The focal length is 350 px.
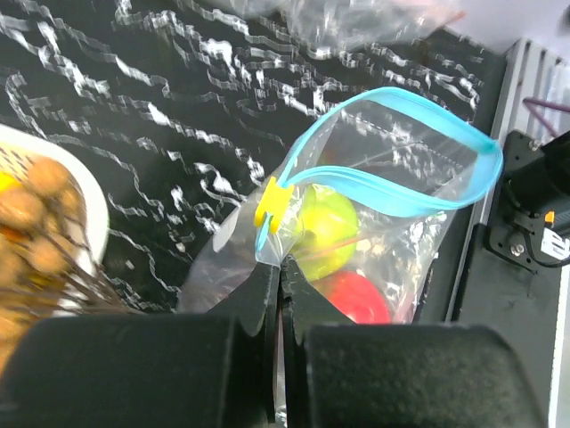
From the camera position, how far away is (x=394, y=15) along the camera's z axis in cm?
43.7

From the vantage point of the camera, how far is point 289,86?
439 millimetres

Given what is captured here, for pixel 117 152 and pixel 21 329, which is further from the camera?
pixel 117 152

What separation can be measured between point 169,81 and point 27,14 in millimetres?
175

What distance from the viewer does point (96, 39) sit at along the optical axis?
1.316 feet

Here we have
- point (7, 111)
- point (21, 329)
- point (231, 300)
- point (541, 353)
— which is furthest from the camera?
point (541, 353)

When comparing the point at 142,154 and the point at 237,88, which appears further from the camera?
the point at 237,88

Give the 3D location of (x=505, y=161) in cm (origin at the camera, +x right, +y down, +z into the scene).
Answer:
(29.4, -7.4, 46.2)

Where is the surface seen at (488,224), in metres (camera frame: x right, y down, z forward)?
(0.250, 0.009, 0.426)

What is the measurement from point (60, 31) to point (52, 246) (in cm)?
31.9

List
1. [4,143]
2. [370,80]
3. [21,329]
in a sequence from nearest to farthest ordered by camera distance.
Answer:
[21,329] < [4,143] < [370,80]

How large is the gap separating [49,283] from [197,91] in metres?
0.27

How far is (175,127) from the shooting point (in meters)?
0.38

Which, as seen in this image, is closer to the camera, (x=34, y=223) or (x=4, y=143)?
(x=34, y=223)

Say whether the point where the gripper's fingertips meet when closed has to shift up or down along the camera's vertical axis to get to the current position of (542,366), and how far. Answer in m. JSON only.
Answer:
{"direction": "down", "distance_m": 0.145}

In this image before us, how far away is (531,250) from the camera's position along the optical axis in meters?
0.42

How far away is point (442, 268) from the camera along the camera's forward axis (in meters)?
0.40

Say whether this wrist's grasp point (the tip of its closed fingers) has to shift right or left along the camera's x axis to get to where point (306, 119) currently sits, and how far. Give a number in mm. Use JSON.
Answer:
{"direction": "right", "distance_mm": 27}

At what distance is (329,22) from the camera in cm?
44.5

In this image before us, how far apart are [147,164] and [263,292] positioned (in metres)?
0.31

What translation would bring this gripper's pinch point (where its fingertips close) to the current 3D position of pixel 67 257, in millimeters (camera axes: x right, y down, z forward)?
(-134, 5, 64)

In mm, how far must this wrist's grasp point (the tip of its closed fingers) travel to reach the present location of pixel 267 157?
262

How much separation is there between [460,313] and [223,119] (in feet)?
1.12

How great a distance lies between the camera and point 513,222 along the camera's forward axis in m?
0.42

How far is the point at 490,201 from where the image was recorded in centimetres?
44.3

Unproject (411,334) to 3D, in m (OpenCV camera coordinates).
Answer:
(0.012, 0.011, 0.034)

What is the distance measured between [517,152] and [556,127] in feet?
0.39
